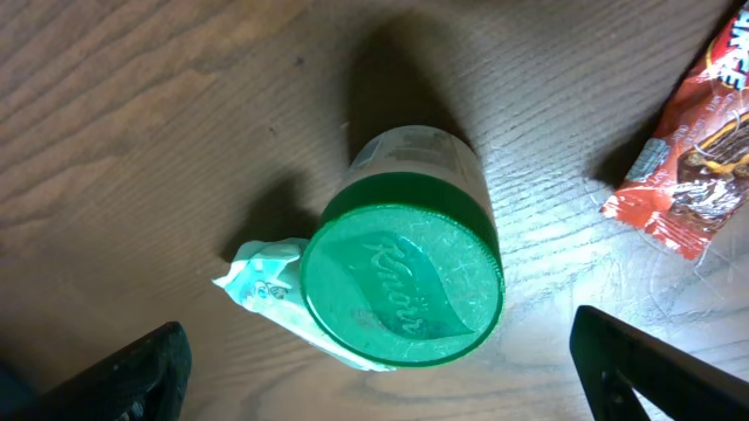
Operator: How far ahead of the fingertips, in the direction they point, is the small round container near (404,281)? [cm] Return JSON.
Robot: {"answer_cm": 2.3}
Operator: fingertips to the red-orange packet under 34 cm? Return JSON.
Robot: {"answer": true}
Operator: For alignment with the small round container, how much vertical motion in the tool frame does the gripper need? [cm] Return JSON. Positive means down.
Robot: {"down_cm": -0.4}
